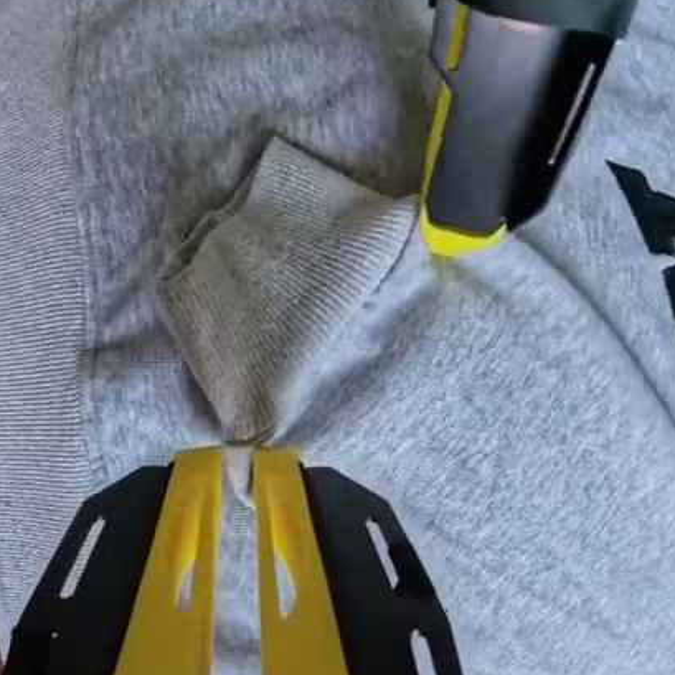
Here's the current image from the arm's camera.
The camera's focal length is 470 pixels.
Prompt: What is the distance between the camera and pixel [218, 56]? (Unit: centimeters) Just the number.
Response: 18.0

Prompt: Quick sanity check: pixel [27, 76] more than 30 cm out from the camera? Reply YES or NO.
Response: NO.

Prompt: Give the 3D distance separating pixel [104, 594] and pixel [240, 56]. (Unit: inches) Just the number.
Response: 7.9

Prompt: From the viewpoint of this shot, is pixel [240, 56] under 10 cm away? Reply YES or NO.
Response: NO.

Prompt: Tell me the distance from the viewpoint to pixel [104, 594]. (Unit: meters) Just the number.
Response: 0.066

